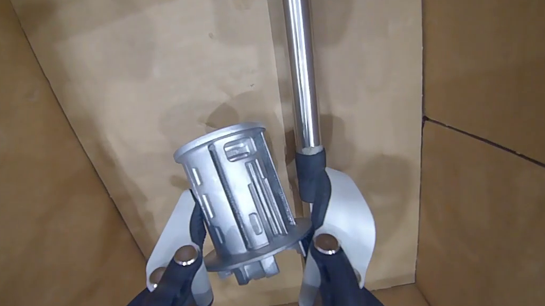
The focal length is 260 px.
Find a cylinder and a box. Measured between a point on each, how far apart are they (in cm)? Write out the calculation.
Cylinder: at (237, 185), depth ~ 10.6 cm
Box: at (489, 56), depth ~ 9.1 cm
Offset across the image ~ 11.1 cm
Depth offset = 10.6 - 9.1 = 1.5 cm
Straight-line distance = sqrt(offset across the image**2 + depth offset**2) = sqrt(11.1**2 + 1.5**2) = 11.2 cm
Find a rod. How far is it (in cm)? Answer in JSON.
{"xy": [299, 56], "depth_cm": 12.9}
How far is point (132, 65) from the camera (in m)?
0.143
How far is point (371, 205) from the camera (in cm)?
18.4
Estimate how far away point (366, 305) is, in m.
0.079
